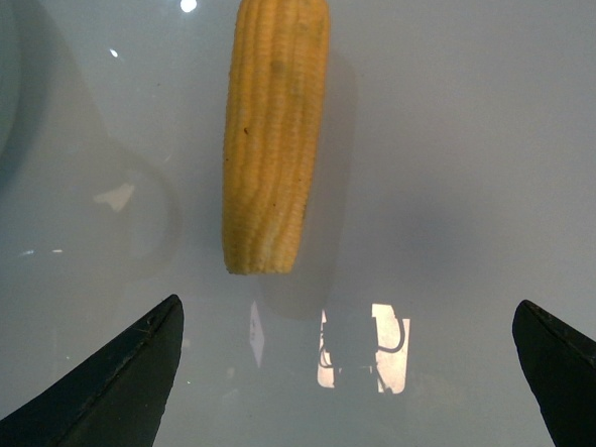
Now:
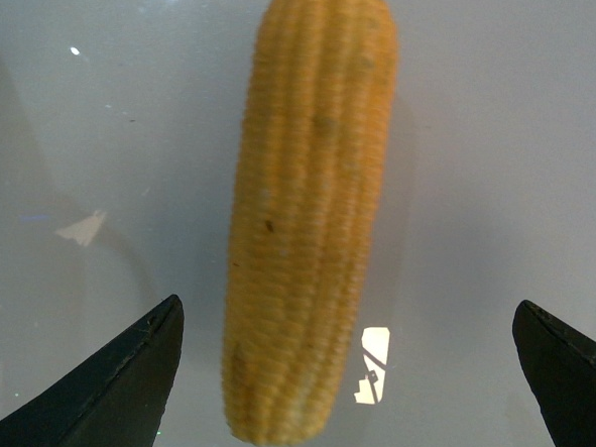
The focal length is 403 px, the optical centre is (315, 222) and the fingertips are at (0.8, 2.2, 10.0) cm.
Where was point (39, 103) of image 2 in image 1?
[95, 81]
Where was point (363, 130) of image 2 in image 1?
[303, 69]
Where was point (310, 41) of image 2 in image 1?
[266, 15]
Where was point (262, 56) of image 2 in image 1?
[238, 28]
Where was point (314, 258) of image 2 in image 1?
[273, 149]
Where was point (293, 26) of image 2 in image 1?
[256, 7]
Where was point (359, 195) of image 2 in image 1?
[303, 111]
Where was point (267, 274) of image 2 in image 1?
[246, 161]
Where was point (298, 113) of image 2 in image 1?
[260, 60]
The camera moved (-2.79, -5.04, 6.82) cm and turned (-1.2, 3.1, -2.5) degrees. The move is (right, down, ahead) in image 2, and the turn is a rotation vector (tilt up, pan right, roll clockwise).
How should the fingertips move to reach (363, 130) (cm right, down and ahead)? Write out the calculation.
Match in image 1: (303, 69)
Lens distortion: small
With the camera's turn undone = (303, 69) rotated by (1.2, -3.1, 2.5) degrees = (288, 58)
Shift in x = 288 − 363 = -75 px
Pixels from centre = 288 − 315 = -27 px
Depth = (focal length × move right − pixels from centre × move ahead) ÷ shift = (403 × (-2.79) − (-27) × 6.82) ÷ (-75) = (-1124.37 − (-184.14)) ÷ (-75) = -940.23 ÷ (-75) = 12.5 cm
Right of the camera = (x − centre x) × depth ÷ focal length = (363 − 315) × 12.5 ÷ 403 = 1.5 cm
Down from the camera = (y − centre y) × depth ÷ focal length = (130 − 222) × 12.5 ÷ 403 = -2.9 cm
Offset = (right, down, depth) − fingertips = (1.5, -2.9, 12.5) − (0.8, 2.2, 10.0) = (0.7, -5.1, 2.5) cm
Would the fingertips close on that exact spot? no
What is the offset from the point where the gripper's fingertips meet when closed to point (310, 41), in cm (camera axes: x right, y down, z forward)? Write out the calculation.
Match in image 1: (266, 15)
Lens distortion: small
With the camera's turn undone = (266, 15) rotated by (1.2, -3.1, 2.5) degrees = (253, 0)
Shift in x = 253 − 310 = -57 px
Pixels from centre = 253 − 315 = -62 px
Depth = (focal length × move right − pixels from centre × move ahead) ÷ shift = (403 × (-2.79) − (-62) × 6.82) ÷ (-57) = (-1124.37 − (-422.84)) ÷ (-57) = -701.53 ÷ (-57) = 12.3 cm
Right of the camera = (x − centre x) × depth ÷ focal length = (310 − 315) × 12.3 ÷ 403 = -0.2 cm
Down from the camera = (y − centre y) × depth ÷ focal length = (41 − 222) × 12.3 ÷ 403 = -5.5 cm
Offset = (right, down, depth) − fingertips = (-0.2, -5.5, 12.3) − (0.8, 2.2, 10.0) = (-1.0, -7.7, 2.3) cm
Would the fingertips close on that exact spot? no
